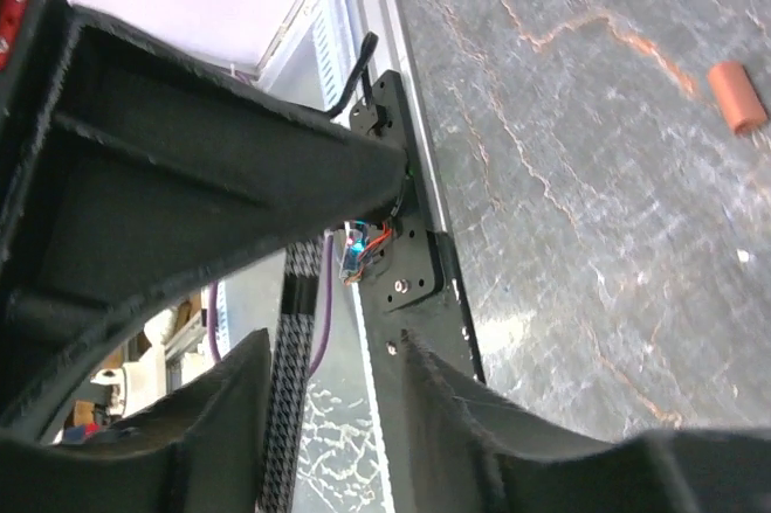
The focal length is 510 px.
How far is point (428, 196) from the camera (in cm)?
38.8
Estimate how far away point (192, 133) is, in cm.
11.9
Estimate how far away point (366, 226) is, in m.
0.441
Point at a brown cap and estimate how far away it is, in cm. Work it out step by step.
Position in the image: (744, 111)
Edge pixels: (719, 63), (752, 130)
Span in the image = sqrt((752 - 719)^2 + (130 - 63)^2) = 75 px
Real span ≈ 3.3 cm
Depth = focal length * real span / span in the image = 510 * 3.3 / 75 = 22.4 cm
